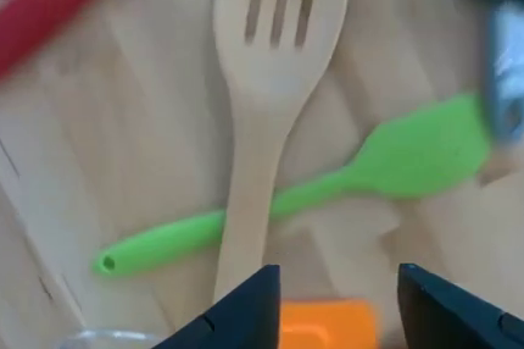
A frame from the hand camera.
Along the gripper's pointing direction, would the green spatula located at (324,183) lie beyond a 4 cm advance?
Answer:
Yep
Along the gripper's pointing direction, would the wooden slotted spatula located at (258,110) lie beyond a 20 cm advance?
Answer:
Nope
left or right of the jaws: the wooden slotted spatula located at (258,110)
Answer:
Pretty sure it's left.
